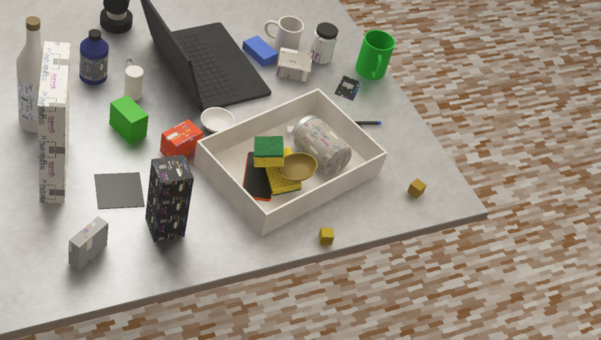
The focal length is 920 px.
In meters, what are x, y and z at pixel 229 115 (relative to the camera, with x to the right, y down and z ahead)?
(-0.175, -0.135, 2.298)

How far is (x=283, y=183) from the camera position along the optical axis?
7.058ft

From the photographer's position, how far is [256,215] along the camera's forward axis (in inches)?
81.17

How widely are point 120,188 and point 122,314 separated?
0.874 metres

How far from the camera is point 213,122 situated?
2293mm

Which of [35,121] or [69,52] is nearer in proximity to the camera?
[69,52]

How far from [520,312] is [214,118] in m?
1.431

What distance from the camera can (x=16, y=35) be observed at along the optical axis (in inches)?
93.72

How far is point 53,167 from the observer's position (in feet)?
6.397

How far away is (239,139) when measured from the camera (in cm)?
225.1

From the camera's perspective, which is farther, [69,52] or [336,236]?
[336,236]

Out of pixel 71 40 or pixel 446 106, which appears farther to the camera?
pixel 446 106

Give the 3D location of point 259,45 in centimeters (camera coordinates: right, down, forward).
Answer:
(-11.2, -33.5, 249.4)

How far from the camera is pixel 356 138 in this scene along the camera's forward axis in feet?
7.545

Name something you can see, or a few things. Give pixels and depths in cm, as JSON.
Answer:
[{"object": "bottle", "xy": [93, 59], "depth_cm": 224.8}]

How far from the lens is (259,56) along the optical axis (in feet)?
8.104

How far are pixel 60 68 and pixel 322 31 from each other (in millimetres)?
806

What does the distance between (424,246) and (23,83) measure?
1.679 meters
